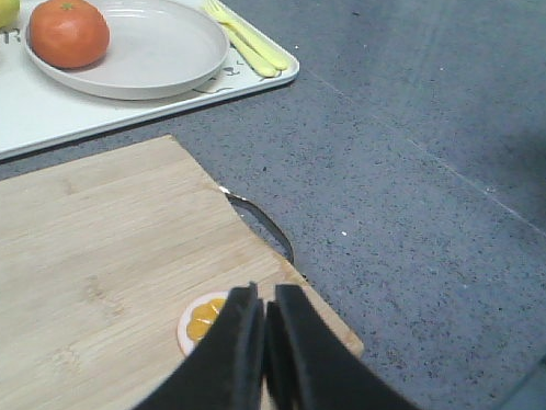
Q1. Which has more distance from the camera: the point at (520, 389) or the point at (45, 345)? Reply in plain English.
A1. The point at (520, 389) is the more distant one.

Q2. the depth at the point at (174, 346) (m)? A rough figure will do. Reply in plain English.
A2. Maybe 0.30 meters.

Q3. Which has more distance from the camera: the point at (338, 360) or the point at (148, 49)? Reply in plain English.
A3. The point at (148, 49), by depth.

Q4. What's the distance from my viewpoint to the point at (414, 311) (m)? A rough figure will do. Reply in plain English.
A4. About 0.37 meters from the camera.

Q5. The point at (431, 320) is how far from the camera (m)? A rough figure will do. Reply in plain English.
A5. The depth is 0.37 meters.

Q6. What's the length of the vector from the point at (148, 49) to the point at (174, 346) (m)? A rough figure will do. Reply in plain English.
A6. Approximately 0.37 meters.

